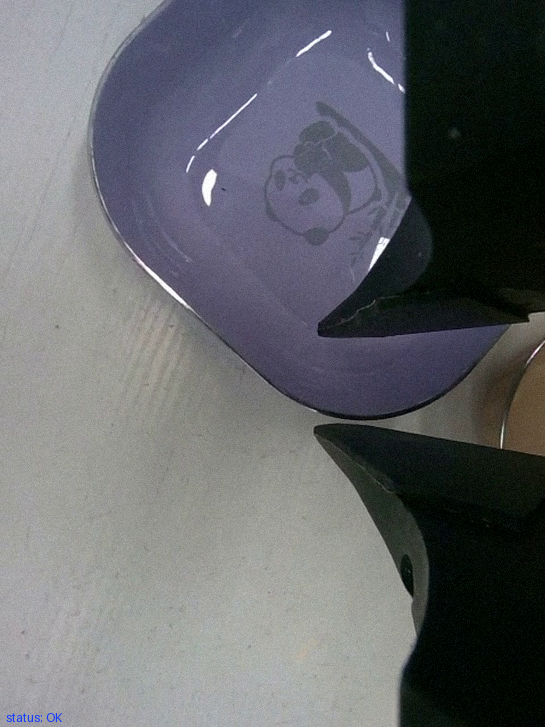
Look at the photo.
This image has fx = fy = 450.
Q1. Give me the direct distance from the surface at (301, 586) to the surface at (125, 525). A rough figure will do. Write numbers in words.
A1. Seven centimetres

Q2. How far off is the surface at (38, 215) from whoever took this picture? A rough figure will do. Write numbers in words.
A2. Fifteen centimetres

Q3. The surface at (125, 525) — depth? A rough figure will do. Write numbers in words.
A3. Sixteen centimetres

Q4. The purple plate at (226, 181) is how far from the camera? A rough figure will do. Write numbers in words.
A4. Sixteen centimetres

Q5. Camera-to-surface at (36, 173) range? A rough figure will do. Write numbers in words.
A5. Fifteen centimetres

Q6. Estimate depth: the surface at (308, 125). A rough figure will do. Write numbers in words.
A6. Seventeen centimetres

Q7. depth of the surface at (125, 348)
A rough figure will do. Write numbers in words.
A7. Sixteen centimetres

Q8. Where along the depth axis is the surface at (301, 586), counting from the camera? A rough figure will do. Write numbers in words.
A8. Seventeen centimetres

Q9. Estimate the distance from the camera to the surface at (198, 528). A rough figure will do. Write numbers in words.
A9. Seventeen centimetres

